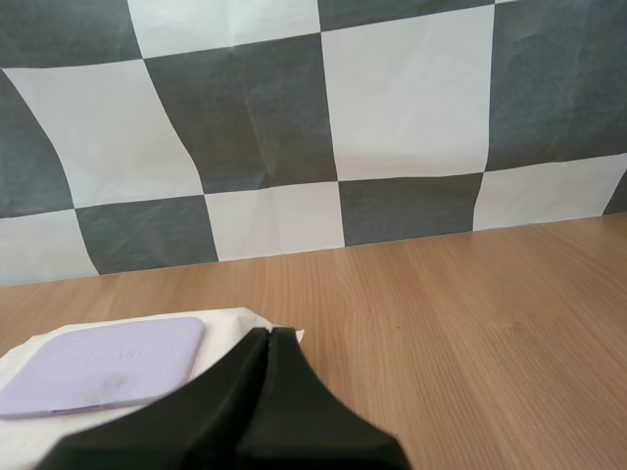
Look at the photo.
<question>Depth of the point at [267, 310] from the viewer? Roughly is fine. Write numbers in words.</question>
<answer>Three hundred sixty-one millimetres</answer>
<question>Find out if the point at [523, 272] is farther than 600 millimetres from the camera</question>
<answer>No</answer>
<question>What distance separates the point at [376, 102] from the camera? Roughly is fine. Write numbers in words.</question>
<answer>Three hundred sixty-six millimetres</answer>
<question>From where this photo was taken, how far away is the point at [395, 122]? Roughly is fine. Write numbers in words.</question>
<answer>Three hundred seventy-eight millimetres</answer>
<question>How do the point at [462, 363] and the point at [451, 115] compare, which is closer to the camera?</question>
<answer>The point at [462, 363]</answer>
